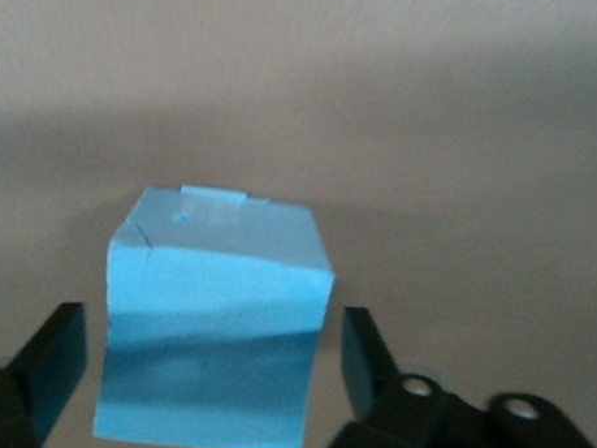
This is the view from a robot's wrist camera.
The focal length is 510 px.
> Is 0.08 m more than the distance from the fingertips to the sky-blue block at pixel <213, 341>?
Yes.
